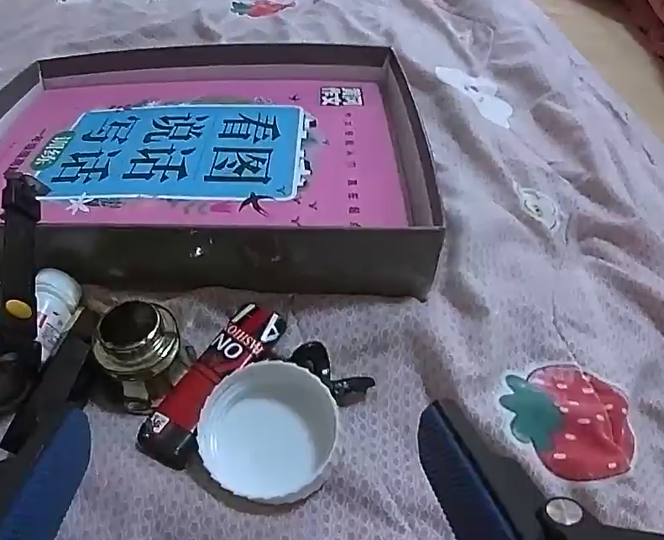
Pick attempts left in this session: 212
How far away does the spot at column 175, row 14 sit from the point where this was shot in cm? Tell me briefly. That's 50.0 cm.
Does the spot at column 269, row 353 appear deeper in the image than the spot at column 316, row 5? Nope
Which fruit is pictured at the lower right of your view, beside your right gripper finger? A strawberry
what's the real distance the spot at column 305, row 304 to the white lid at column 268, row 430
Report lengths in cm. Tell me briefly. The distance is about 7.0 cm.
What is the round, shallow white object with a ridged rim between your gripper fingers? A plastic lid or cap
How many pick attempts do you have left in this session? 212 pick attempts
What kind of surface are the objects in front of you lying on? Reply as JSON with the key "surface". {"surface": "patterned fabric, like a bedspread"}
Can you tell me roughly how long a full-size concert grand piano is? A full-size concert grand piano is about 2.7 metres long.
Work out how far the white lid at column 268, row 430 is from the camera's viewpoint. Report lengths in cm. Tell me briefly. The depth is 18.0 cm.
